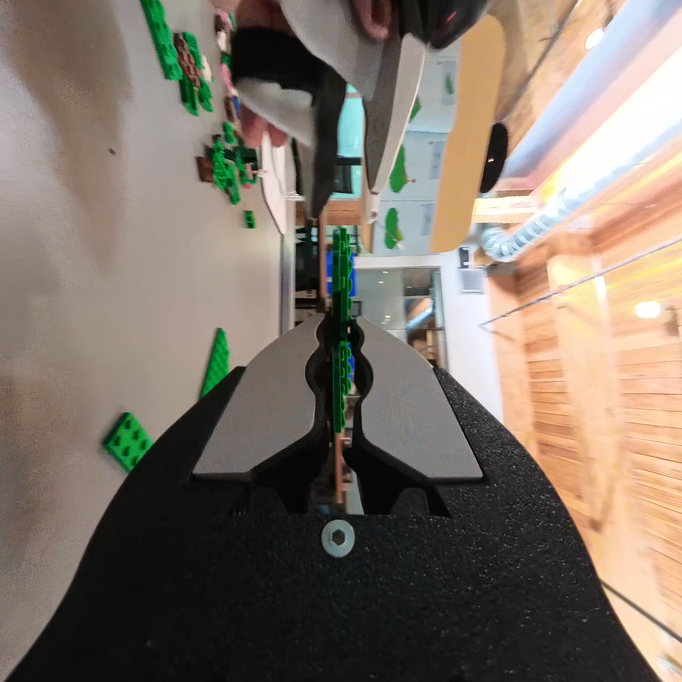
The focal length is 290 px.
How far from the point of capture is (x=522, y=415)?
3.818m

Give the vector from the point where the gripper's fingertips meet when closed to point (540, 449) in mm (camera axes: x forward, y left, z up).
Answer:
(3536, -2568, -1410)

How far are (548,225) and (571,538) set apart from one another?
3.168 metres

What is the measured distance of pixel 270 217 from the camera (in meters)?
0.424

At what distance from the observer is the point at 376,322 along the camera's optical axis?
13.506 ft

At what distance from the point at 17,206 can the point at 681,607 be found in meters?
4.047

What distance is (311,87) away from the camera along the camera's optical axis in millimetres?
146

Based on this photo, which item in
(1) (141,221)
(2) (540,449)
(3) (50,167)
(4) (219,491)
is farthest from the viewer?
(2) (540,449)

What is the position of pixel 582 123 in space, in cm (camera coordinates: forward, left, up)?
(216.6, -182.7, 164.7)

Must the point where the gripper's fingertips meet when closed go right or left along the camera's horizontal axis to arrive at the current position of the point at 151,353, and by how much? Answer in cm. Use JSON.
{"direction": "left", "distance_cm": 9.6}

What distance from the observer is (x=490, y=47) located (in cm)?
43.8

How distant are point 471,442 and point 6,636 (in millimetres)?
138

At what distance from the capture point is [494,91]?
0.469m

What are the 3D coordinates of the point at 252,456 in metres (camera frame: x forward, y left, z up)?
(0.067, 0.021, -0.027)

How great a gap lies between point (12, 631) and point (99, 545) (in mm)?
73

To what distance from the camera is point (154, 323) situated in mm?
147

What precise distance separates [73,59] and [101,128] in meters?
0.020

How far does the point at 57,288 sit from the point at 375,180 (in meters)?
0.129

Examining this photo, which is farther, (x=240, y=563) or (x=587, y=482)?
(x=587, y=482)

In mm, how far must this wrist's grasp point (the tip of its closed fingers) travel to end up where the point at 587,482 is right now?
3534

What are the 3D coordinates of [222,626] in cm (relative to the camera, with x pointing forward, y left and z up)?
(4.0, 1.7, -4.0)

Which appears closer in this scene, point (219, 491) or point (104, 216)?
point (219, 491)

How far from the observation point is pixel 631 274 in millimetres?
2498

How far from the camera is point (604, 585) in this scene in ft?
7.401

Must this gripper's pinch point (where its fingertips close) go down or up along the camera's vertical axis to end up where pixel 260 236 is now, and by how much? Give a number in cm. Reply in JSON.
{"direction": "up", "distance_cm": 12.3}

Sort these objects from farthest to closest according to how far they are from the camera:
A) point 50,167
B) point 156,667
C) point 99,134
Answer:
point 99,134 → point 50,167 → point 156,667

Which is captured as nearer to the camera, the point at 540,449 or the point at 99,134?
the point at 99,134
